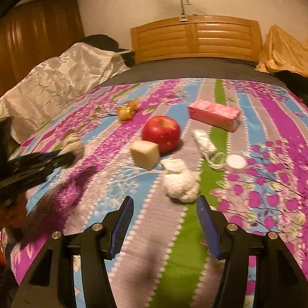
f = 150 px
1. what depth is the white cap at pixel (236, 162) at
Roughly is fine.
about 22 cm
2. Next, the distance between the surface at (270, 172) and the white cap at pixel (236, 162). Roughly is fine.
about 7 cm
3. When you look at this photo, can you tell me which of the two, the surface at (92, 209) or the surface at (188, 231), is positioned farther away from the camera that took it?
the surface at (92, 209)
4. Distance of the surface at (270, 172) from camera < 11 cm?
no
